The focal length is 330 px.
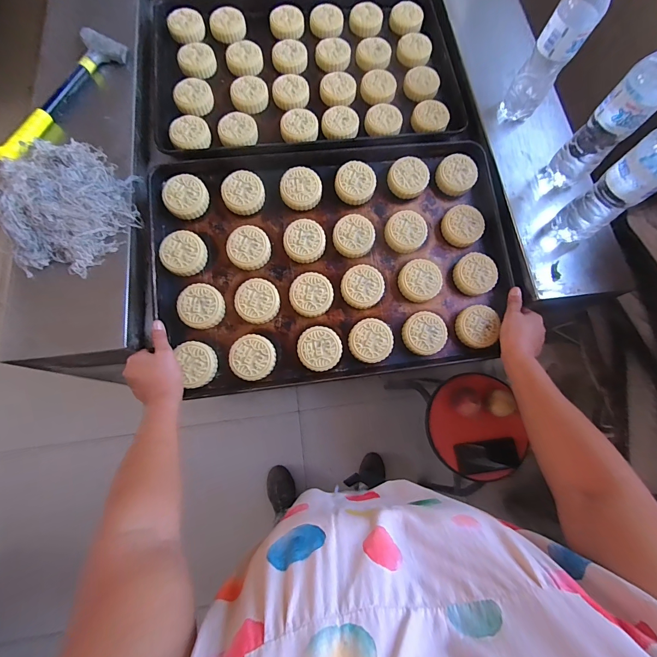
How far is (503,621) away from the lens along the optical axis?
217 mm

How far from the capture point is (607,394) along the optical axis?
725 millimetres

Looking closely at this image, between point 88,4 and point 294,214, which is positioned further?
point 88,4

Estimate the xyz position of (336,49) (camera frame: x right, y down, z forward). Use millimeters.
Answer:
(18, -583, 682)

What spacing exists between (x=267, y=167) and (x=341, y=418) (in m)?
1.07

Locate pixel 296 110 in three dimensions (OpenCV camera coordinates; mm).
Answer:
(-61, -422, 634)

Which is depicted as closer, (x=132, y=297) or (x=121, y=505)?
(x=121, y=505)

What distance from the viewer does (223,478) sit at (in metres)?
1.27

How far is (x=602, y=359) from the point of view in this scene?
72.5 cm

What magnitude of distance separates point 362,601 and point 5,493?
73.20 inches

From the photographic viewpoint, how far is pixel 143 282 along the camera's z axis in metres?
0.58

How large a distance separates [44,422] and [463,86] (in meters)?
2.21

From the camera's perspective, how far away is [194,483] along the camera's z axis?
1219 millimetres

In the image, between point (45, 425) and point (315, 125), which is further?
point (45, 425)

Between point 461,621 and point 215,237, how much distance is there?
58.1 cm

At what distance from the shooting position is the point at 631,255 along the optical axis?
2.052 feet

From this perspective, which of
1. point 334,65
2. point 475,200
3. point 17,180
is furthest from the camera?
point 334,65

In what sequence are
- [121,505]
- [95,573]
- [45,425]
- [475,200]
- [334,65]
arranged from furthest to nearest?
[45,425] > [334,65] > [475,200] > [121,505] > [95,573]

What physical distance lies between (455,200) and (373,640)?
63.3 cm

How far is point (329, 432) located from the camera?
1.39m

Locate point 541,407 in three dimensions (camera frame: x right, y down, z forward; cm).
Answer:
(27.3, 10.0, 42.0)

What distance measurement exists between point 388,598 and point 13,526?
1.90 meters

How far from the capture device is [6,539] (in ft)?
4.58
